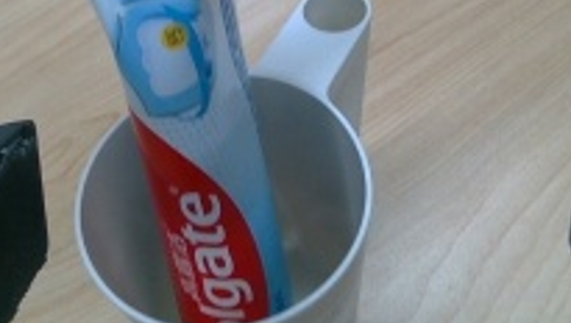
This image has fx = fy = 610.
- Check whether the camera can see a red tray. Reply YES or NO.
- NO
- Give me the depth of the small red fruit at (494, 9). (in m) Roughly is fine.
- small red fruit not visible
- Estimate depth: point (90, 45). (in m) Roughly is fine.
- about 0.32 meters
